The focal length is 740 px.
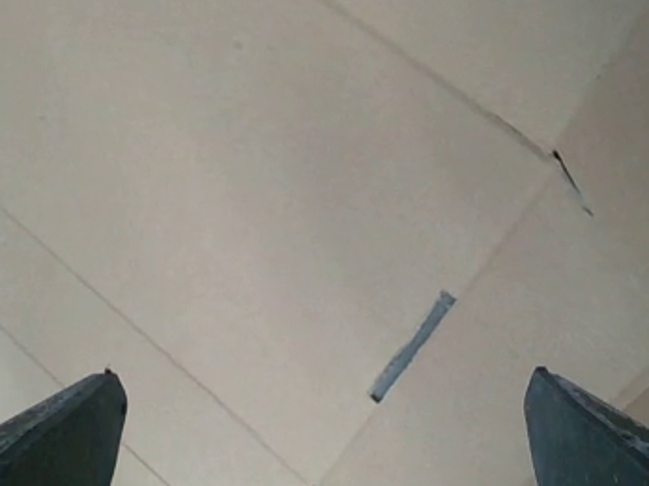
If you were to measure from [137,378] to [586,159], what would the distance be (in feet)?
0.78

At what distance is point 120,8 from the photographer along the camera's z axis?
288mm

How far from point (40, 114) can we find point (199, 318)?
11.6 centimetres

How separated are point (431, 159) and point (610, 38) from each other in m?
0.07

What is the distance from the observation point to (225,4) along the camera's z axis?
26.4 cm

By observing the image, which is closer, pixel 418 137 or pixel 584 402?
pixel 584 402

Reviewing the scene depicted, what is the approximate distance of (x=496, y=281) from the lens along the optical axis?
0.24 metres

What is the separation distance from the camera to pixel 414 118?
241 millimetres

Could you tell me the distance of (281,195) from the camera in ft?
0.91

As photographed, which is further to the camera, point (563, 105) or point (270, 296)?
point (270, 296)

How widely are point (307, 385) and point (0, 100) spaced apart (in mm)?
192

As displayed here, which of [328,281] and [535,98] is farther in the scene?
[328,281]

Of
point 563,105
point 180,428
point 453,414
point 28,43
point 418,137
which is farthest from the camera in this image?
point 180,428

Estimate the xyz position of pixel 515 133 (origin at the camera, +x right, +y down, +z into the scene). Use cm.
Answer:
(5.8, -3.3, 22.5)

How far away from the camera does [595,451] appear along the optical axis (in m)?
0.11

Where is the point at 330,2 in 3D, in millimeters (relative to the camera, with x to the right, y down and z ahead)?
(2, -78, 243)

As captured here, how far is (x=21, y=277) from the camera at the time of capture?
37.6cm

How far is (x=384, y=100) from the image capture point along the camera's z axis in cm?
24.4

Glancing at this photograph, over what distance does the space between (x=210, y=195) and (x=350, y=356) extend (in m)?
0.08

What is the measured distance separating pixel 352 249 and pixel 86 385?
0.15 meters

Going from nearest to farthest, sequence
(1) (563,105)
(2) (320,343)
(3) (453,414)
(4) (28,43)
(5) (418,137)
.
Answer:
(1) (563,105) < (5) (418,137) < (3) (453,414) < (2) (320,343) < (4) (28,43)

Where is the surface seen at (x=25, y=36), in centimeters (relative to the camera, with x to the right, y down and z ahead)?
(-12.8, -8.8, 32.0)

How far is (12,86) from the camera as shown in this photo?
13.17 inches
